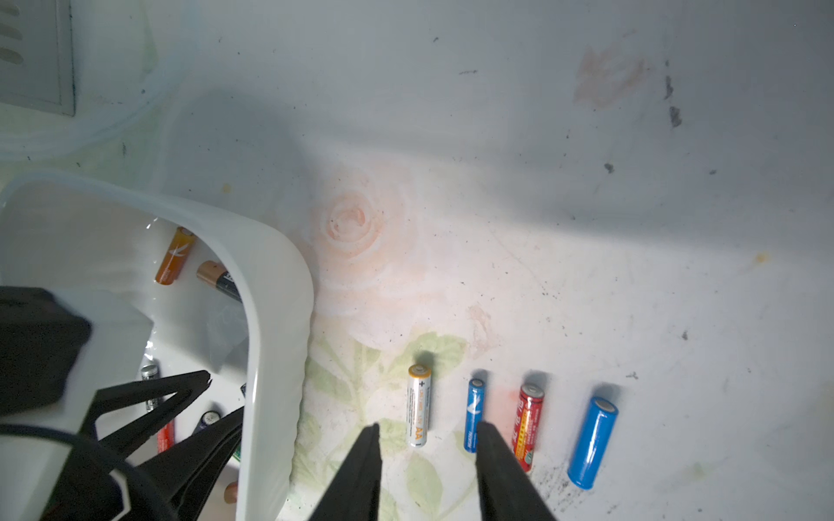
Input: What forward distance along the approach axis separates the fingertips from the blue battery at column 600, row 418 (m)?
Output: 0.048 m
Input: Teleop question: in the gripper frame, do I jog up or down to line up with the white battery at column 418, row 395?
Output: down
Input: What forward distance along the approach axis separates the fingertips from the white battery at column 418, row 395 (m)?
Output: 0.066 m
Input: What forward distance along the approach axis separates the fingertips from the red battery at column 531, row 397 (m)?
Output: 0.058 m
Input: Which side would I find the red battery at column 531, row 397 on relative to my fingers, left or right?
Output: right
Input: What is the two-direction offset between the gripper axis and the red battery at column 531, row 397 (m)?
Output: right: 0.063 m, down: 0.049 m
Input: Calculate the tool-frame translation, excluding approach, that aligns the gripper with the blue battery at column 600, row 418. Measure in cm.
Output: right: 9.9 cm, down: 5.3 cm
